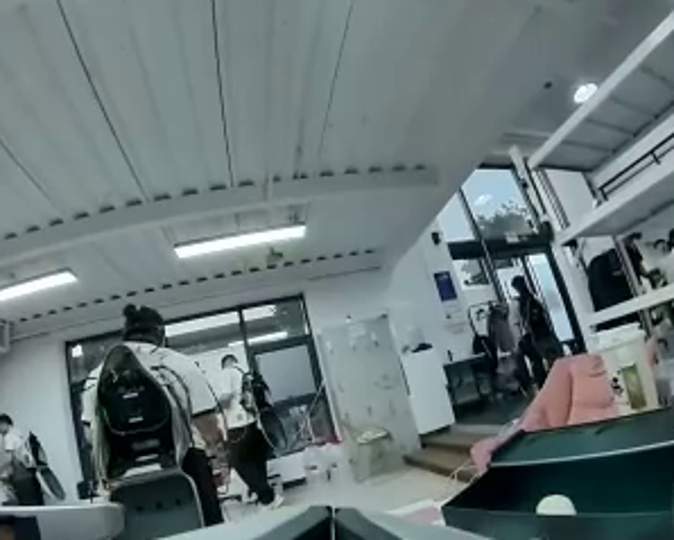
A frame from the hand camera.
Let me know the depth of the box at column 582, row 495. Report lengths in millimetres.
302 millimetres from the camera.
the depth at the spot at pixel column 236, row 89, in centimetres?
About 209.2 centimetres from the camera.
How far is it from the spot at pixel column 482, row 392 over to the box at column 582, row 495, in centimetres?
My estimate is 487.2 centimetres.
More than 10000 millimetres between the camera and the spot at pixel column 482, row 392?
no
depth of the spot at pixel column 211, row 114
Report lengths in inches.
Roughly 87.0 inches from the viewpoint.
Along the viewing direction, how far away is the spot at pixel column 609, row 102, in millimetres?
Around 1289 millimetres.
